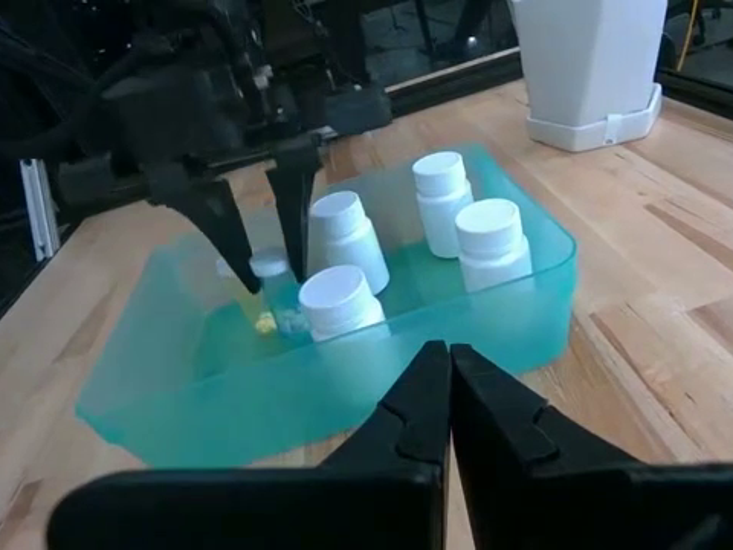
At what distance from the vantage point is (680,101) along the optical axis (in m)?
0.494

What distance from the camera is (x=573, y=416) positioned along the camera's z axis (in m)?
0.238

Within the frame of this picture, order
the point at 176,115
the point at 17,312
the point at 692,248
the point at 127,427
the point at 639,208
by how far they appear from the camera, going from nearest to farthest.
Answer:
the point at 176,115, the point at 127,427, the point at 692,248, the point at 639,208, the point at 17,312

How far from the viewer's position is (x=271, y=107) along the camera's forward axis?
271 millimetres

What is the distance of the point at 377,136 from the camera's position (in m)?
0.675

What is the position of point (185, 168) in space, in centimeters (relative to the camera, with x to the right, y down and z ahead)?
(-9.7, -5.7, 27.3)

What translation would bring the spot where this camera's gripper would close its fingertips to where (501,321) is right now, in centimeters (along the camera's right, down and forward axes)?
(4.9, 0.5, 13.7)

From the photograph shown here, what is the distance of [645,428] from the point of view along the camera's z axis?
0.721 feet

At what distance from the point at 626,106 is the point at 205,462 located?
1.481 feet

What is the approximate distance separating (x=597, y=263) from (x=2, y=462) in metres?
0.423

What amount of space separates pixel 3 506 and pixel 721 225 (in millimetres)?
491

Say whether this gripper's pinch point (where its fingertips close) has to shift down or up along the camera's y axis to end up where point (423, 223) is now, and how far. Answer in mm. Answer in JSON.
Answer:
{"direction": "up", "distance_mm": 59}

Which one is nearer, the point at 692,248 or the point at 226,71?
the point at 226,71

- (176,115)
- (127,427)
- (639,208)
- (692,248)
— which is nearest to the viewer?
(176,115)

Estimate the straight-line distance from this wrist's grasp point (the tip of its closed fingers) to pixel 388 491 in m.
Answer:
0.076

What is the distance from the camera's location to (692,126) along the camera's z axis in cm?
44.3

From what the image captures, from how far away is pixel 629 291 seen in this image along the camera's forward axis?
0.294 meters

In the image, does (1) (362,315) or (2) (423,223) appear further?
(2) (423,223)

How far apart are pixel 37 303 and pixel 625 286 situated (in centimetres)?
56.6

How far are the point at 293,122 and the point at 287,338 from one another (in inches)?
5.99

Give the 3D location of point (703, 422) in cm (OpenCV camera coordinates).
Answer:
(15.5, 6.8, 21.3)

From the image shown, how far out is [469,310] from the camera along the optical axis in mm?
238

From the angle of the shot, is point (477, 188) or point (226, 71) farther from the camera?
point (477, 188)

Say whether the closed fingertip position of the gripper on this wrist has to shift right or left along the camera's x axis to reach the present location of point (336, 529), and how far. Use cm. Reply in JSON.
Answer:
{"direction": "left", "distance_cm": 2.1}

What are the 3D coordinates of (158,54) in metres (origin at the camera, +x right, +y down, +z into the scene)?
(-0.098, -0.104, 0.240)

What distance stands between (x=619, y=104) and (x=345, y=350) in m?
0.369

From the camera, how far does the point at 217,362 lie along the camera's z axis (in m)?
0.361
